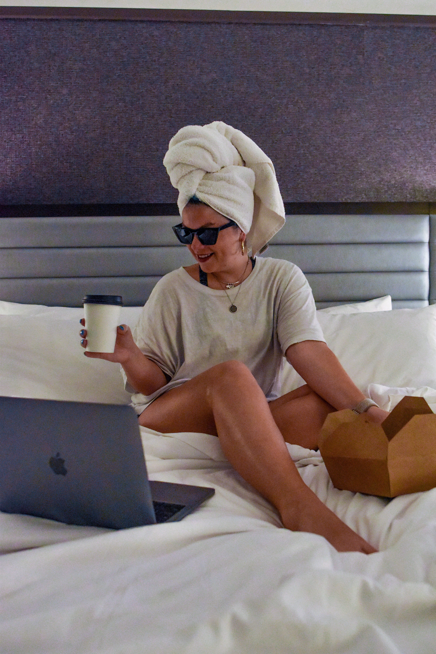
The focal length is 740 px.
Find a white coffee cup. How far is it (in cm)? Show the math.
Position in the image: (101, 321)
Opposite edges: (99, 351), (103, 295)
Apparent size = √((103 - 99)² + (351 - 295)²) = 56 px
Physical size ≈ 10.8 cm
Depth = focal length × physical size / apparent size = 740 × 10.8 / 56 = 142.7 cm
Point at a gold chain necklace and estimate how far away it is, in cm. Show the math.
Position in the image: (232, 286)
Opposite edges: (230, 312), (248, 258)
Apparent size = √((248 - 230)² + (312 - 258)²) = 57 px
Physical size ≈ 13.3 cm
Depth = focal length × physical size / apparent size = 740 × 13.3 / 57 = 172.7 cm
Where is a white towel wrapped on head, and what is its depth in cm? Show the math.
Position in the image: (227, 178)
Opposite edges: (178, 131), (280, 228)
Apparent size = √((280 - 178)² + (228 - 131)²) = 141 px
Physical size ≈ 31.9 cm
Depth = focal length × physical size / apparent size = 740 × 31.9 / 141 = 167.4 cm
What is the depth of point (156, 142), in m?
2.293
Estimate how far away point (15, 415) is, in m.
1.138
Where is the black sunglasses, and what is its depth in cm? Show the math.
Position in the image: (200, 233)
Opposite edges: (176, 235), (235, 224)
Apparent size = √((235 - 176)² + (235 - 224)²) = 60 px
Physical size ≈ 13.5 cm
Depth = focal length × physical size / apparent size = 740 × 13.5 / 60 = 166.5 cm
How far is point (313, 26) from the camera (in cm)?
231.6
